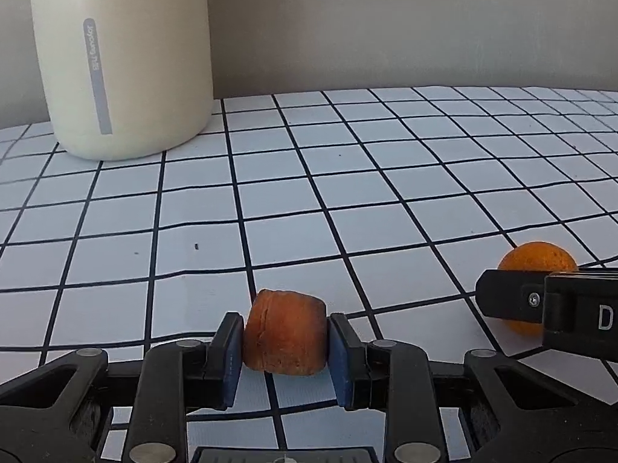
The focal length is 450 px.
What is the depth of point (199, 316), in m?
0.19
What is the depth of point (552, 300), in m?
0.10
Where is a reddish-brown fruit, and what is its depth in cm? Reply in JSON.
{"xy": [284, 331], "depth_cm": 13.5}
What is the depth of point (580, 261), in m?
0.21
